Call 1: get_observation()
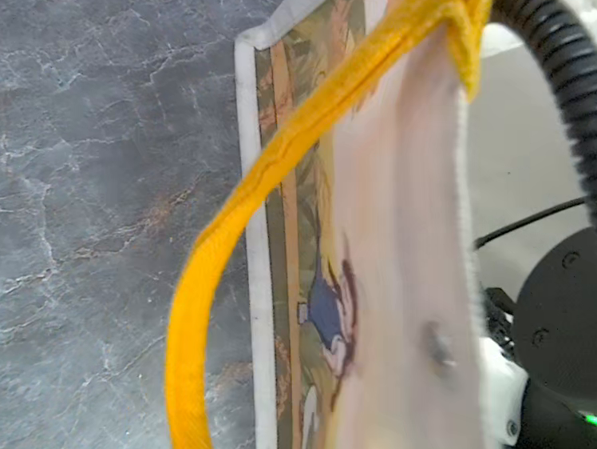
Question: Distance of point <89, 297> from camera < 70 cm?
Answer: Yes

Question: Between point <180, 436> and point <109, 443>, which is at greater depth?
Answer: Of point <180, 436> and point <109, 443>, the one farther from the camera is point <109, 443>.

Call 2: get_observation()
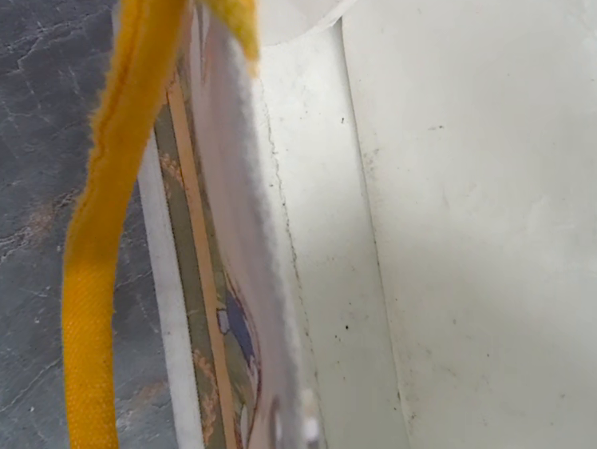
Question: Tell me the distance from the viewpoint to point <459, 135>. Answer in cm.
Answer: The z-distance from the camera to point <459, 135> is 25.3 cm.

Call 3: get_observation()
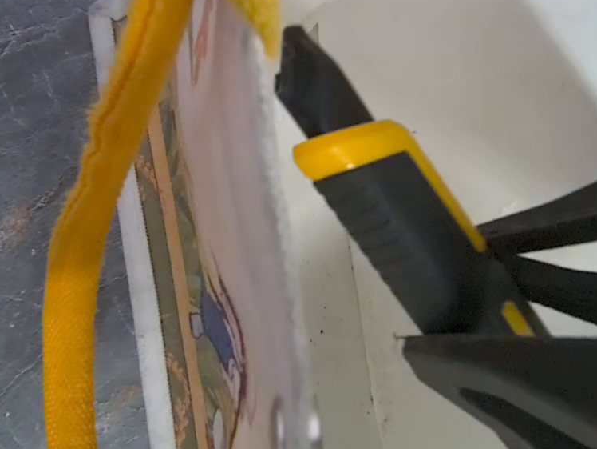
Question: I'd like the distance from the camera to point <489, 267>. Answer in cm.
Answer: Measured from the camera, point <489, 267> is 13.9 cm away.

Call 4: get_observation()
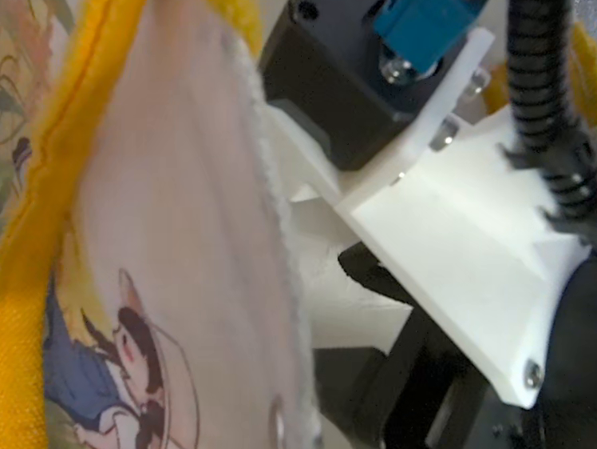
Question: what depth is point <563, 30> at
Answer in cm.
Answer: Point <563, 30> has a depth from the camera of 8.4 cm.

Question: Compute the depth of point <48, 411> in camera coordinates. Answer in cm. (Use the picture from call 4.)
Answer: The image puts point <48, 411> at a depth of 18.5 cm.

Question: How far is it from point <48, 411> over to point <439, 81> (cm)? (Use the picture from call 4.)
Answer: The distance separating point <48, 411> and point <439, 81> is roughly 16.1 cm.

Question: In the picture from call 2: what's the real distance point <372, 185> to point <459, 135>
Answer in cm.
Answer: The Euclidean distance from point <372, 185> to point <459, 135> measures 5.8 cm.

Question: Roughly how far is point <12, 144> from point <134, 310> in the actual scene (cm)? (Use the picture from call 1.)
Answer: As the crow flies, point <12, 144> to point <134, 310> is 10.8 cm.

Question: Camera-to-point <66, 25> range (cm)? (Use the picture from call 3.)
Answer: The scene depth at point <66, 25> is 28.0 cm.

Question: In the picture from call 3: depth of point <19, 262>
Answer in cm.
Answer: The z-distance from the camera to point <19, 262> is 26.7 cm.

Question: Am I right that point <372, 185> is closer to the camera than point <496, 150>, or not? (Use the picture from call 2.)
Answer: No

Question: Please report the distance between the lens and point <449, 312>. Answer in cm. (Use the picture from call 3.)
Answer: Point <449, 312> lies at roughly 13.7 cm from the camera.

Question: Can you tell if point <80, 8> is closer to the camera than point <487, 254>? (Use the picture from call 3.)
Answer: No

